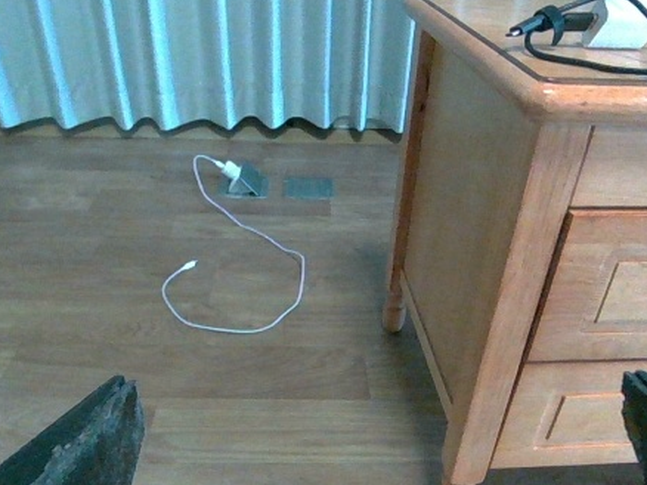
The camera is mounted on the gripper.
[request] Now determine: the spot at pixel 158,339 or the spot at pixel 209,484, which is farther from the camera?
[reply] The spot at pixel 158,339.
[request] Quick one: depth of the spot at pixel 62,249? Roughly is fine.
[reply] Approx. 118 cm.
[request] How far is the spot at pixel 9,290 from me, looking through this camera? Roughly is fine.
[reply] Approx. 105 cm.
[request] Tell me the distance between the spot at pixel 15,155 and the spot at pixel 158,339. Roughly is fine.
[reply] Approx. 96 cm.
[request] How far does the camera sit from the spot at pixel 71,200? Roughly is fine.
[reply] Approx. 138 cm.
[request] Of the spot at pixel 222,296 and the spot at pixel 15,155, which lies nearer to the camera?
[reply] The spot at pixel 222,296.
